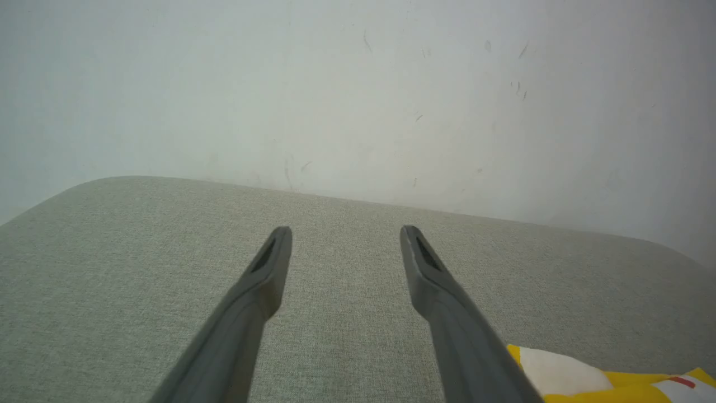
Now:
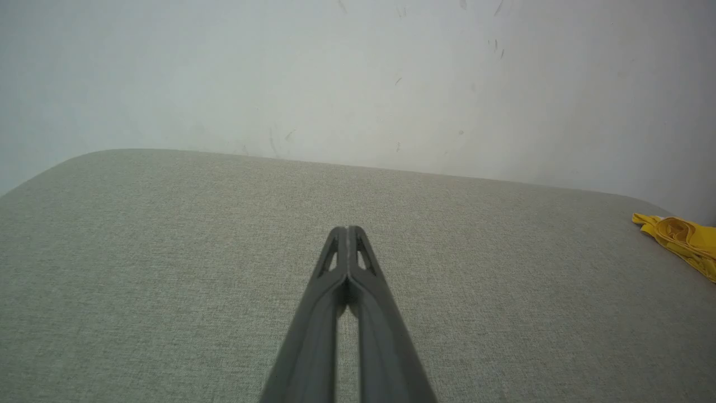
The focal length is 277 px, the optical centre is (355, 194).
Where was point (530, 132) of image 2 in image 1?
[547, 174]
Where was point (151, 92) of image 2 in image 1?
[171, 117]
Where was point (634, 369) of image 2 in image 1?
out of view
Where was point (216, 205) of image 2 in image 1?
[232, 243]
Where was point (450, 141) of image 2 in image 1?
[467, 179]
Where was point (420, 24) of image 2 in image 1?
[443, 65]
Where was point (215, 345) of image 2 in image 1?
out of view
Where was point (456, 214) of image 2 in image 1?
[482, 262]
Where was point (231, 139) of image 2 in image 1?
[246, 167]
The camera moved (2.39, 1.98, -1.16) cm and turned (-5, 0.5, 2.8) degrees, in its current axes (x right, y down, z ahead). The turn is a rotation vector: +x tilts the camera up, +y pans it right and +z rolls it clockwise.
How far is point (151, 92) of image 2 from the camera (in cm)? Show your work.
In image 1: (171, 117)
Lens distortion: small
Without the rotation = (171, 117) rotated by (5, -0.5, -2.8) degrees = (158, 99)
Parallax in x = 158 - 151 = 7 px, too small to triangulate
Estimated depth ≈ 52.5 cm
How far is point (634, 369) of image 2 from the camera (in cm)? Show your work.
In image 1: out of view, so can't triangulate
Estimated depth ≈ 20.0 cm
